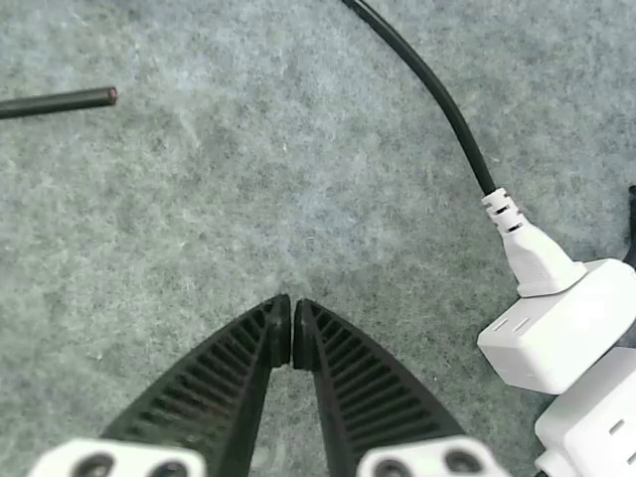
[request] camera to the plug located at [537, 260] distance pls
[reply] 15.0 cm.
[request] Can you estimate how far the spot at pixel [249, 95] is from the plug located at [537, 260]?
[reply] 11.3 cm.
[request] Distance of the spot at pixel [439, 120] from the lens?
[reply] 17.0 cm.
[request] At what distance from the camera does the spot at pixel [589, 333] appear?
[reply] 14.1 cm.
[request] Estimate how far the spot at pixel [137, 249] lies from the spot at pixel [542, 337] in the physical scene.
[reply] 13.0 cm.
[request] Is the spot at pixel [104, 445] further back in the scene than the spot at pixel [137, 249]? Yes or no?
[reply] No.
